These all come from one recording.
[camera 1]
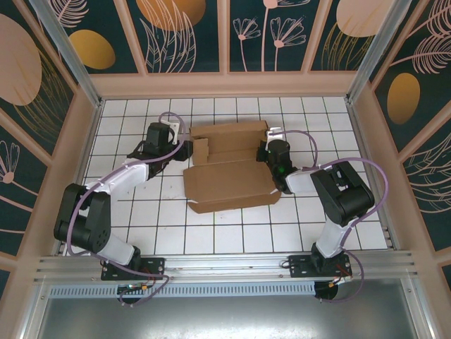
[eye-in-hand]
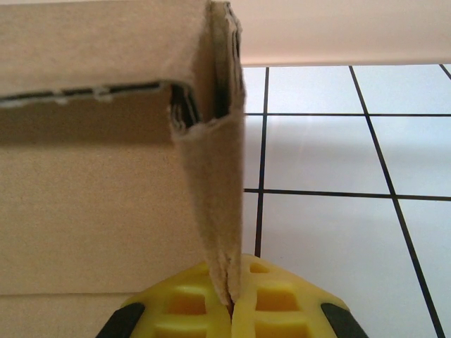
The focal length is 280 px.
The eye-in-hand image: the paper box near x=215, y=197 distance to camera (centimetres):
5.4
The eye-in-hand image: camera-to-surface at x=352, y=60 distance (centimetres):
35.5
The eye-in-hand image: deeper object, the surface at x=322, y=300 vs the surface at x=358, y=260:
surface at x=358, y=260
